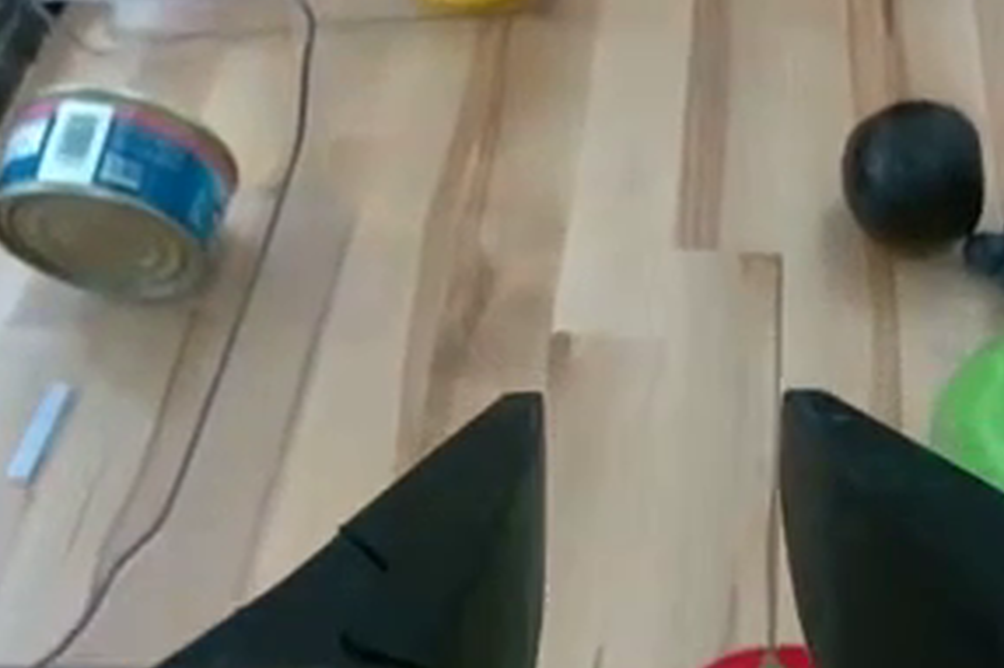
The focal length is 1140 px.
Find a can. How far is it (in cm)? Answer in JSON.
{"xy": [113, 194], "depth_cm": 39.1}
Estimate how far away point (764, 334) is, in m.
0.430
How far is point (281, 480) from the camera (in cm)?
40.7
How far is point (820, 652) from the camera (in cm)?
9.5
